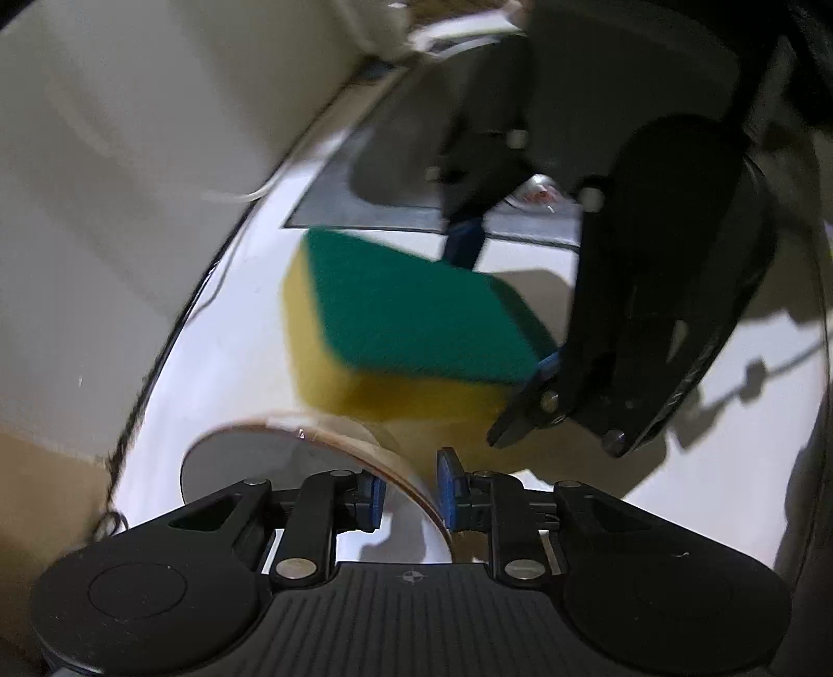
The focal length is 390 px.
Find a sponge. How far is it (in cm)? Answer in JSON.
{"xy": [391, 332], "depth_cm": 11.8}
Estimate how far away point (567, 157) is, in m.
0.094
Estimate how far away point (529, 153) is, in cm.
11.1
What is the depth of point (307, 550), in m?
0.066
